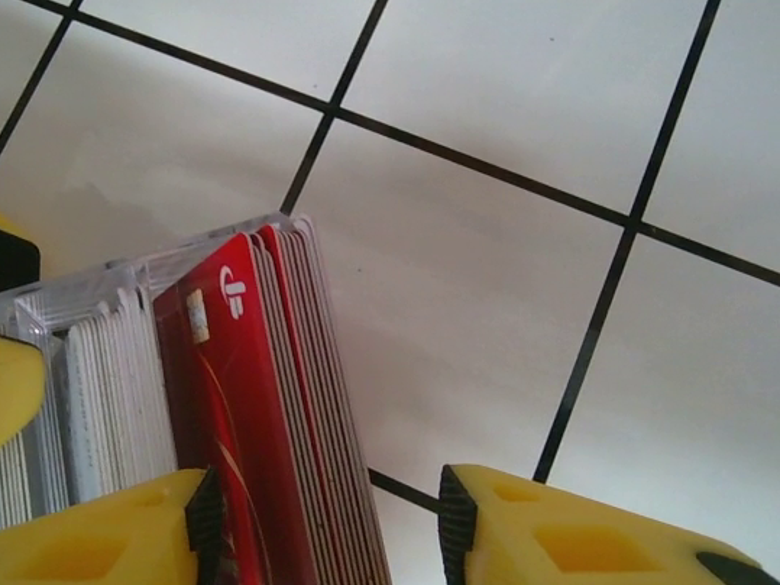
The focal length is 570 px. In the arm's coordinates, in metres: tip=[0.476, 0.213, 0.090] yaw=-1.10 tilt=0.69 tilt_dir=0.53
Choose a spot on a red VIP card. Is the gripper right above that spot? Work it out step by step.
Red VIP card: pixel (266, 504)
Spot straight below the gripper: (329, 498)
Error right in the image ≈ -0.011 m
Error up in the image ≈ -0.001 m
Image right, in the arm's axes = (cos(yaw), sin(yaw)) = (cos(-1.10), sin(-1.10)) = (0.454, -0.891)
Image up, in the arm's axes = (-sin(yaw), cos(yaw)) = (0.891, 0.454)
Move = error right × image right + error up × image up = -0.011 × (0.454, -0.891) + (-0.001) × (0.891, 0.454) = (-0.006, 0.009) m
Target = tip + move = (0.476, 0.213) + (-0.006, 0.009) = (0.470, 0.222) m
Distance to move = √((-0.006)² + 0.009²) = 0.011 m
Lined up (within 0.02 m)? 0.011 < 0.02, so yes
